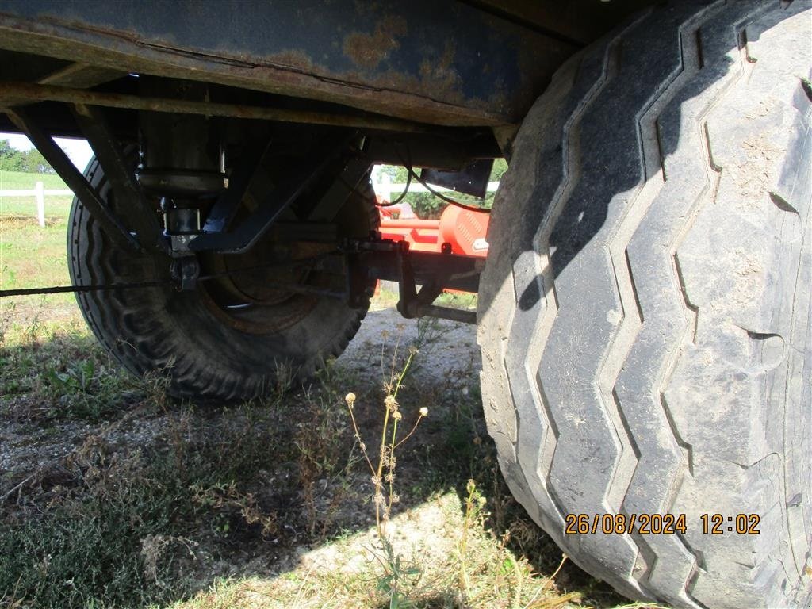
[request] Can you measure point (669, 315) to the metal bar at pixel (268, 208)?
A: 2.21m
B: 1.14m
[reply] B
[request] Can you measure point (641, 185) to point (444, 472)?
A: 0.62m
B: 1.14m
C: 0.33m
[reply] B
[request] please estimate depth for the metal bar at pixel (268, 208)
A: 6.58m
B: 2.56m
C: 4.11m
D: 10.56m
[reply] B
